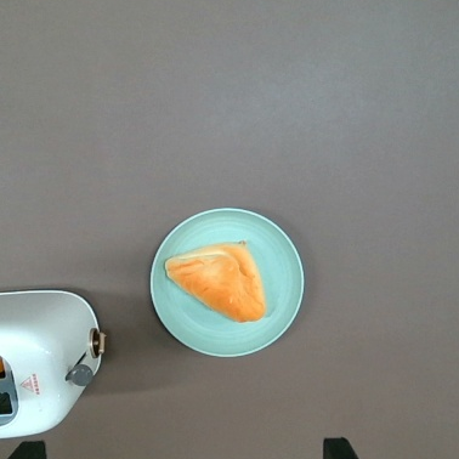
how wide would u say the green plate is Somewhere near 19.9 cm.
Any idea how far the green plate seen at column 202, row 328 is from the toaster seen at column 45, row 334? About 21.0 cm, straight-line.
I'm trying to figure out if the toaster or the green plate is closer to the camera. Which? The toaster is closer.
